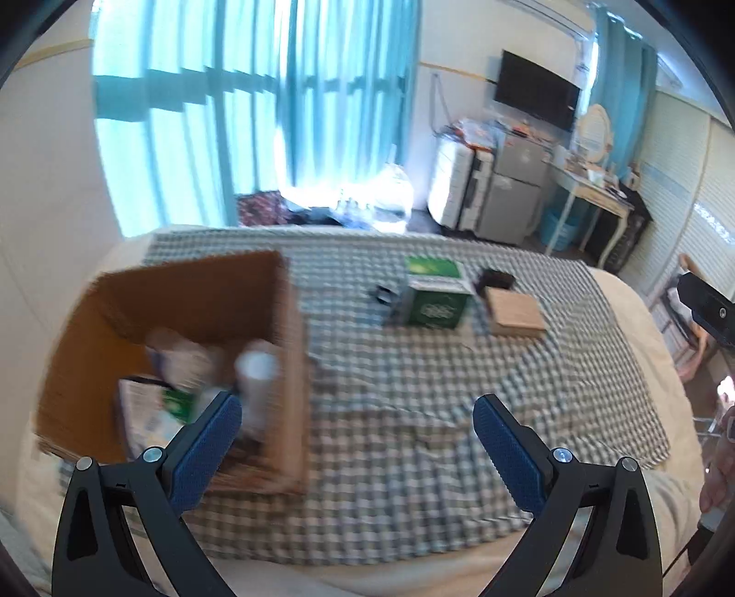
- Which lies at the greater depth: the point at 344,302 or the point at 268,134?
- The point at 268,134.
- How far is the point at 473,218 from me, looking through this camera? A rough figure will do.
- 1.6 m.
- Estimate the camera's range to the point at 448,548. A rough figure will do.
- 0.2 m.
- Can you measure the point at 448,548 to the point at 303,97? A rough figure will do.
- 2.1 m.
- How far do you reckon the point at 380,337 is from the point at 268,134? A rough figure will do.
- 1.7 m.
- So how far away from us is the point at 380,337 in this picture? A rough figure will do.
- 0.4 m.
- Compute the depth of the point at 303,97 in camera coordinates. A rough figure will do.
- 1.4 m.
